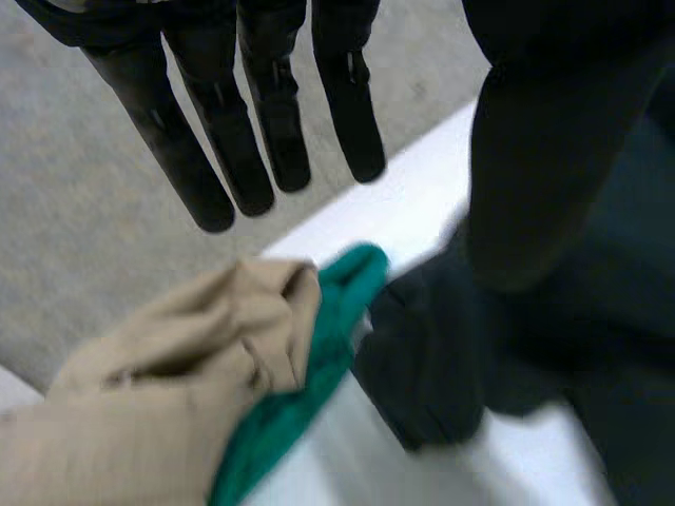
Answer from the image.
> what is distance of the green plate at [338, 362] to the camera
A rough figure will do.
I can't see the green plate here.
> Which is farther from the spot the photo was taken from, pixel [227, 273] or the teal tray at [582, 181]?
I don't see any teal tray in this image.
